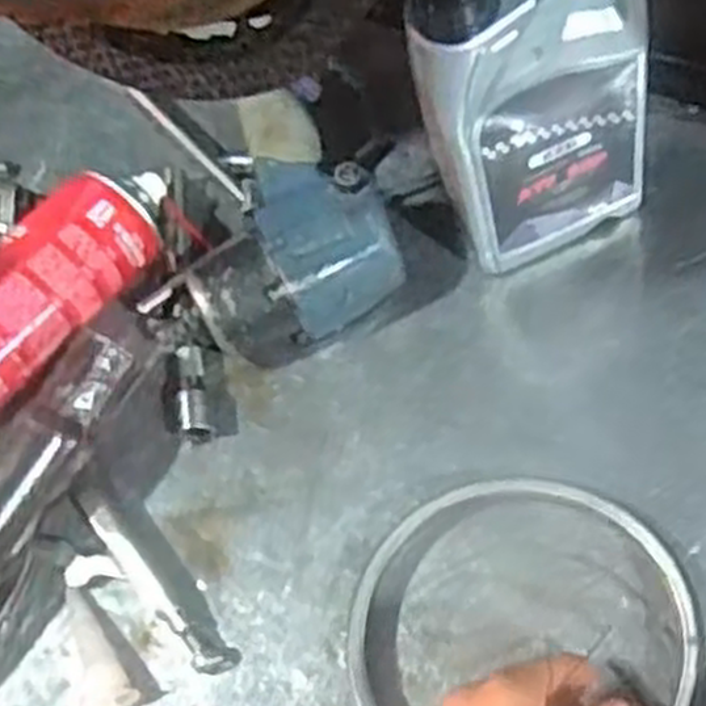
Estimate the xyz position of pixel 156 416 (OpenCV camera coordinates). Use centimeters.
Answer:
(-12.2, 4.3, 70.0)

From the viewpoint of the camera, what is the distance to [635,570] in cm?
58.2

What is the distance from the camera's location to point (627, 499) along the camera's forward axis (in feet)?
2.016

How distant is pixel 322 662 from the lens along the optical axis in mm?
605

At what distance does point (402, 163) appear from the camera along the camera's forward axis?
29.22 inches

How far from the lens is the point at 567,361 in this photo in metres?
0.664

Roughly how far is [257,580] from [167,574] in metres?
0.053

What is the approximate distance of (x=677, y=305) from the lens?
2.151 feet

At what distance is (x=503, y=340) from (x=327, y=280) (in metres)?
0.121

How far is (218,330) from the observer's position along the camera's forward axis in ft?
2.164

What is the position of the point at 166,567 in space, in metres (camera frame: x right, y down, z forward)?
(-0.110, 0.130, 0.640)

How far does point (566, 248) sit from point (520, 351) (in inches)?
2.96

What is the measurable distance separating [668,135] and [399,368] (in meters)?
0.236

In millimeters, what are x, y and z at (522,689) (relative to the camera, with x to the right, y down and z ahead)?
(81, 163, 487)

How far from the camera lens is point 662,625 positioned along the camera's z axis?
56.6 cm

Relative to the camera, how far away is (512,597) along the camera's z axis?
59.9cm

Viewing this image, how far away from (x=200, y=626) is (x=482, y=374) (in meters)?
0.232

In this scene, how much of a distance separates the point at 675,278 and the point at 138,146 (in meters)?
0.370
